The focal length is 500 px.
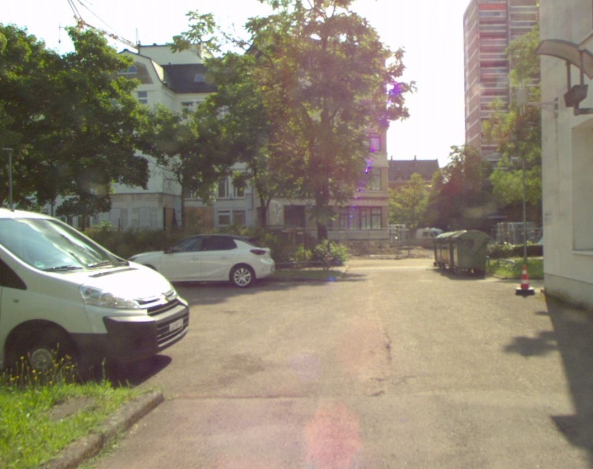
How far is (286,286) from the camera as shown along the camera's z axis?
47.5ft

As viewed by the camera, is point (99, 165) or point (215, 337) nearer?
point (215, 337)

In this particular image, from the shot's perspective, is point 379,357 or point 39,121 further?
point 39,121

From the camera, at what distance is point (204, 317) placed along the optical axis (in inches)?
386

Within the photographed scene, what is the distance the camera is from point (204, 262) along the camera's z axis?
13.4 meters

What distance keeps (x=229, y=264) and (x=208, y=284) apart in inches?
29.3

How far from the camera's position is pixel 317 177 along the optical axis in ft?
66.7

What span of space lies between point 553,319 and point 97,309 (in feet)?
25.0

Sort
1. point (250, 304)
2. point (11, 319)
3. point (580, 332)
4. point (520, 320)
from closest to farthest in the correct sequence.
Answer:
point (11, 319), point (580, 332), point (520, 320), point (250, 304)

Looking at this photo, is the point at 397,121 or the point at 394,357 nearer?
the point at 394,357

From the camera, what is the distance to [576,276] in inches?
349

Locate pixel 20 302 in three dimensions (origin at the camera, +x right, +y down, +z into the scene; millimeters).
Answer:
(-2537, 638, 4975)

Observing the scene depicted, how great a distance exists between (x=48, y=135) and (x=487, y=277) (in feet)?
59.9

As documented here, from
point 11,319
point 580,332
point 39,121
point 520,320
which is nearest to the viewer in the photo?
point 11,319

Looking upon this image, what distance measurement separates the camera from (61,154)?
20.7 m

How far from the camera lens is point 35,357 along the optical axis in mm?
4946

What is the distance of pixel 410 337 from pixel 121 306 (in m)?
4.52

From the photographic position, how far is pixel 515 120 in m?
21.4

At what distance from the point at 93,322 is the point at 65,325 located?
25 centimetres

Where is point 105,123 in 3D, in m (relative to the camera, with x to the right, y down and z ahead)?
(-7.44, -4.37, 20.87)

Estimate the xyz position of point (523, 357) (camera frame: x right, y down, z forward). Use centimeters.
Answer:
(301, 162, 631)

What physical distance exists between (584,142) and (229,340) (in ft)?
22.6

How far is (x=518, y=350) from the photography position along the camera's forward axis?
6.70 m
